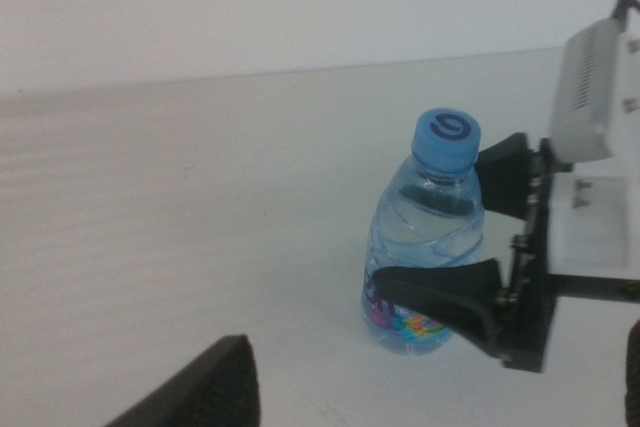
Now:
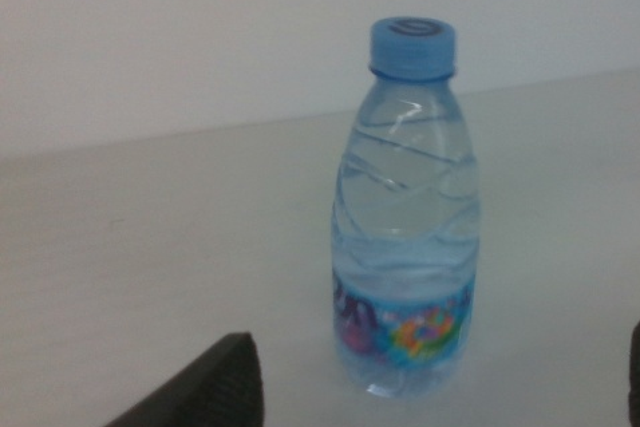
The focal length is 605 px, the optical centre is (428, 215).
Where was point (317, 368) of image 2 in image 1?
[346, 326]
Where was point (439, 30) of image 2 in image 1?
[469, 131]
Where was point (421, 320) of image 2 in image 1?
[426, 317]
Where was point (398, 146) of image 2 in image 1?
[425, 209]
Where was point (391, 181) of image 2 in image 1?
[417, 232]
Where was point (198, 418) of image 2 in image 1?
on the gripper
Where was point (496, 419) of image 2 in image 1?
[473, 384]
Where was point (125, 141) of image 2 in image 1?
[186, 68]
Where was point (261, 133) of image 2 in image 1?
[307, 70]
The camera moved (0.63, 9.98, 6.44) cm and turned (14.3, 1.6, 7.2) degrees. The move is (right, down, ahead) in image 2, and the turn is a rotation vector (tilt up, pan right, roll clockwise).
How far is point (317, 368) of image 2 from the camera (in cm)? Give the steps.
In image 1: (346, 326)
Lens distortion: small
Without the rotation = (346, 326) rotated by (-14.3, -1.6, -7.2) degrees = (347, 505)
Shift in y = 505 − 368 = 137 px
Pixels from centre = 505 − 215 = 290 px
Depth = (focal length × move down − pixels from centre × move ahead) ÷ shift = (605 × 9.98 − 290 × 6.44) ÷ 137 = (6037.9 − 1867.6) ÷ 137 = 4170.3 ÷ 137 = 30.4 cm
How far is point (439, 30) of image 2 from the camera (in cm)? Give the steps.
In image 1: (469, 131)
Lens distortion: small
Without the rotation = (469, 131) rotated by (-14.3, -1.6, -7.2) degrees = (451, 279)
Shift in y = 279 − 30 = 249 px
Pixels from centre = 279 − 215 = 64 px
Depth = (focal length × move down − pixels from centre × move ahead) ÷ shift = (605 × 9.98 − 64 × 6.44) ÷ 249 = (6037.9 − 412.16) ÷ 249 = 5625.74 ÷ 249 = 22.6 cm
